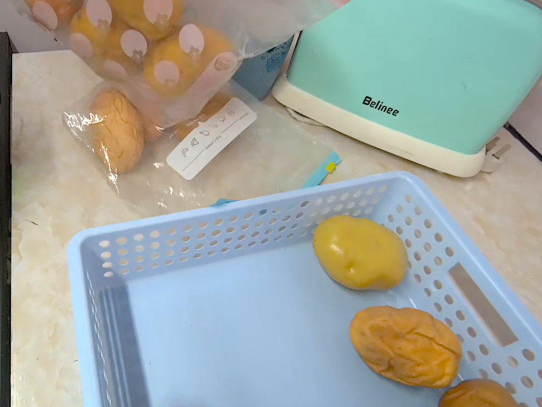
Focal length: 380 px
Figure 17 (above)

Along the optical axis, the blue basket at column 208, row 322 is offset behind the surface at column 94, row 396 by 0.14 m.
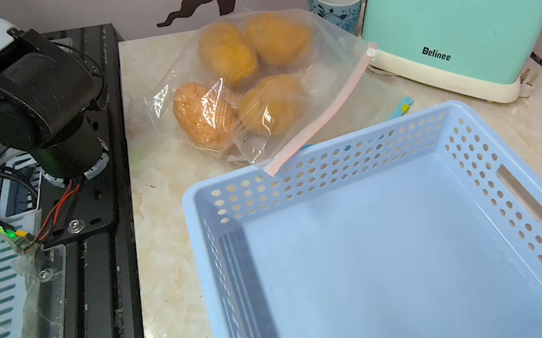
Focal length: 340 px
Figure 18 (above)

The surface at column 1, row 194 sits 0.45 m from the camera.
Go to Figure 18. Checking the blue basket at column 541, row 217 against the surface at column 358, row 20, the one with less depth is the blue basket at column 541, row 217.
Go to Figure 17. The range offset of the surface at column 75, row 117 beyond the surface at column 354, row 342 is 0.07 m.
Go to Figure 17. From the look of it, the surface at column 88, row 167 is 0.42 m from the camera.
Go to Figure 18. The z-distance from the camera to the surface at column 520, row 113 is 0.48 m.
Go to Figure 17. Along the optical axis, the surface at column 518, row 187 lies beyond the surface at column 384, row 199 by 0.16 m.
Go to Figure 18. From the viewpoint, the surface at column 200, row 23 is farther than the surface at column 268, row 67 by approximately 0.28 m.
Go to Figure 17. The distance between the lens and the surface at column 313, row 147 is 0.54 m.
